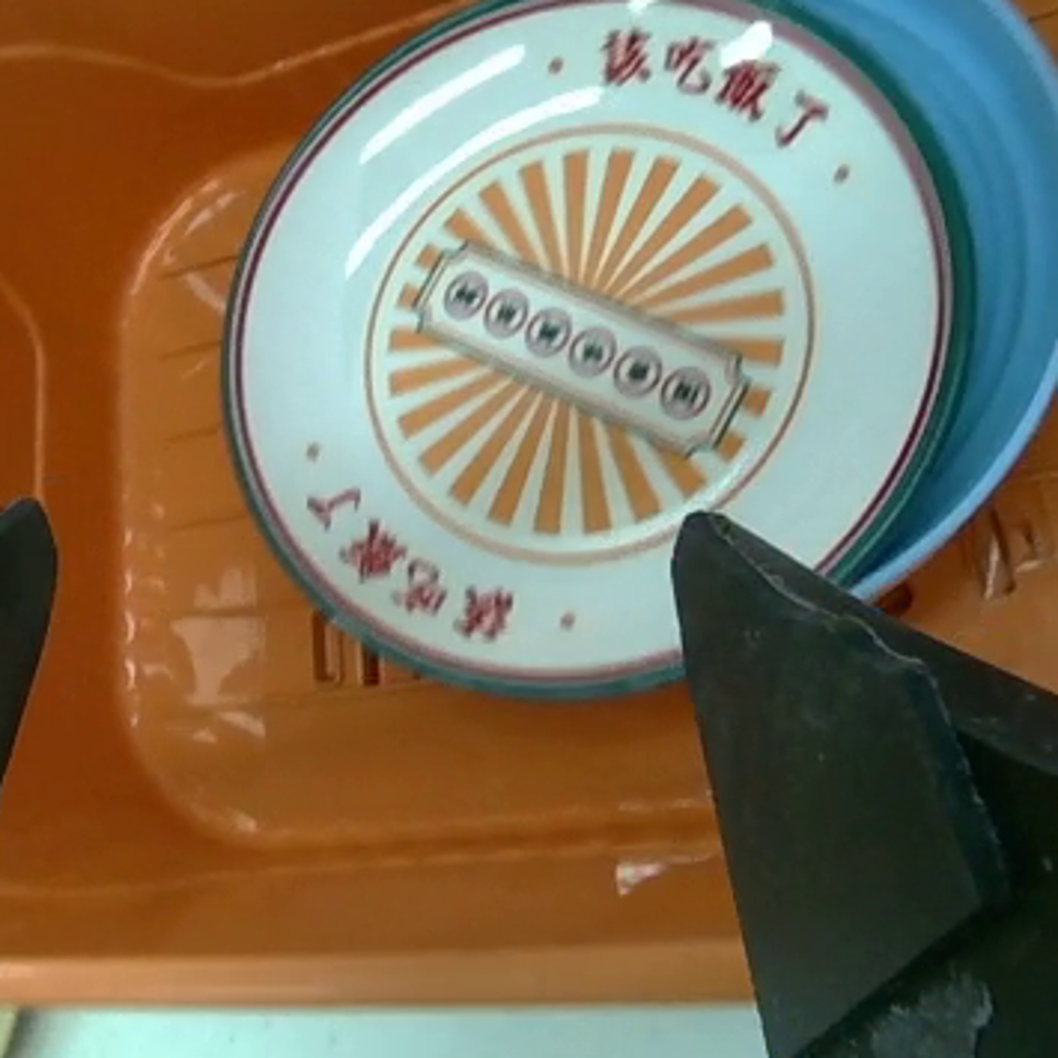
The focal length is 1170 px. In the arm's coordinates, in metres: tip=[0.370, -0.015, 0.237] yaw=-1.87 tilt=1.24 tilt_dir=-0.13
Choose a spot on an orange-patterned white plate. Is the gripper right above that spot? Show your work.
Orange-patterned white plate: at (588, 335)
Where the gripper would land: (668, 659)
Gap right in the image ≈ -0.017 m
Gap up in the image ≈ 0.087 m
Image right, in the arm's axes = (cos(yaw), sin(yaw)) = (cos(-1.87), sin(-1.87)) = (-0.295, -0.956)
Image up, in the arm's axes = (-sin(yaw), cos(yaw)) = (0.956, -0.295)
Move = gap right × image right + gap up × image up = -0.017 × (-0.295, -0.956) + 0.087 × (0.956, -0.295) = (0.088, -0.009) m
Target = tip + move = (0.370, -0.015) + (0.088, -0.009) = (0.458, -0.024) m
Length of the move = √(0.088² + (-0.009)²) = 0.088 m
Lined up (within 0.02 m)? 0.088 ≥ 0.02, so no
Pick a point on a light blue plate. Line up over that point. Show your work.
Light blue plate: at (1011, 171)
Where the gripper would land: (668, 659)
Gap right in the image ≈ 0.090 m
Gap up in the image ≈ 0.103 m
Image right, in the arm's axes = (cos(yaw), sin(yaw)) = (cos(-1.87), sin(-1.87)) = (-0.295, -0.956)
Image up, in the arm's axes = (-sin(yaw), cos(yaw)) = (0.956, -0.295)
Move = gap right × image right + gap up × image up = 0.090 × (-0.295, -0.956) + 0.103 × (0.956, -0.295) = (0.072, -0.116) m
Target = tip + move = (0.370, -0.015) + (0.072, -0.116) = (0.442, -0.131) m
Length of the move = √(0.072² + (-0.116)²) = 0.137 m
Lined up already (within 0.02 m)? 0.137 ≥ 0.02, so no
